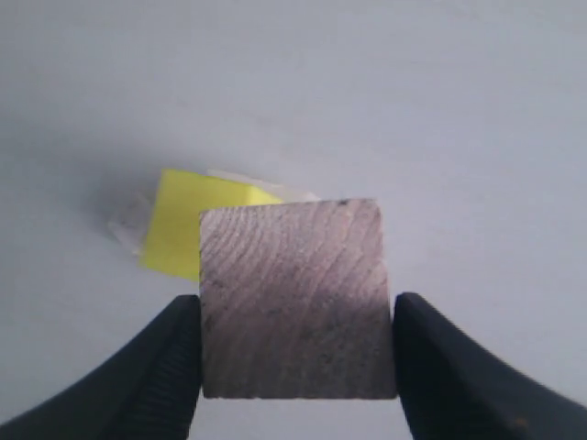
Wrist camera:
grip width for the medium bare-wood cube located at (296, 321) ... 4.6 cm
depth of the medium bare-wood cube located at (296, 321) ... 10.0 cm
